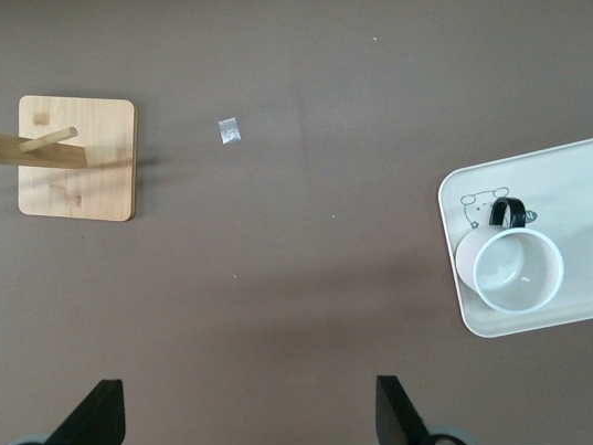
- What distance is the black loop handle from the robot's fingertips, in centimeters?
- Approximately 41.9 cm
